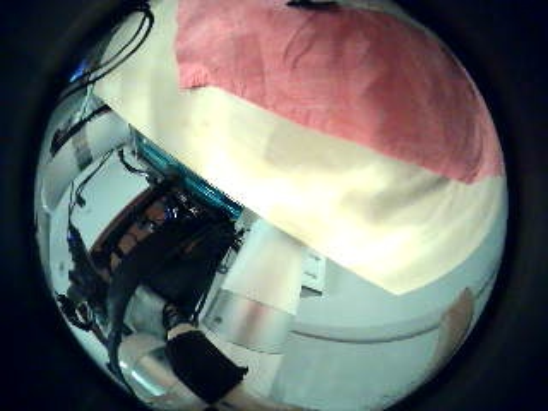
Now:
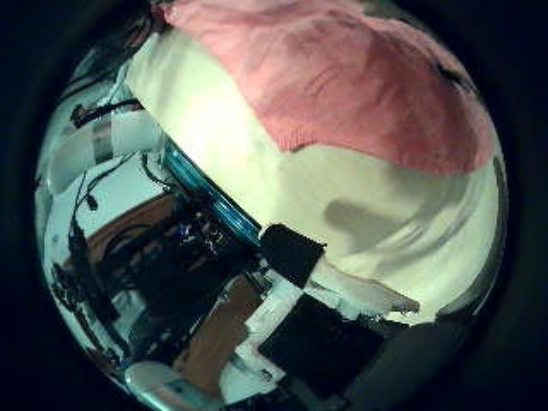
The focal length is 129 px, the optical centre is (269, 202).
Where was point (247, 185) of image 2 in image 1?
[190, 146]
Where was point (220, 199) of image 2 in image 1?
[185, 171]
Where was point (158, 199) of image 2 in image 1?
[145, 193]
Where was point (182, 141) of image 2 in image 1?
[142, 126]
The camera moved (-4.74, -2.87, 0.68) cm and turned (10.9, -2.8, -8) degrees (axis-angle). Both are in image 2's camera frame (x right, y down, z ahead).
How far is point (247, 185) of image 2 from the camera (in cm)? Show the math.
In image 1: (190, 146)
Lens distortion: too large to triangulate
Depth ≈ 11.8 cm
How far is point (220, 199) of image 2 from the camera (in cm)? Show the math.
In image 1: (185, 171)
Lens distortion: too large to triangulate
Depth ≈ 22.0 cm
